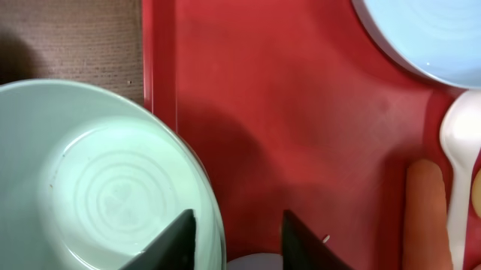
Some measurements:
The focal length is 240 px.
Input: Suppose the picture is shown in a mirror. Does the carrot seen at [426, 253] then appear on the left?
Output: yes
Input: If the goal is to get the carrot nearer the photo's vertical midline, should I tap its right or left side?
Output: right
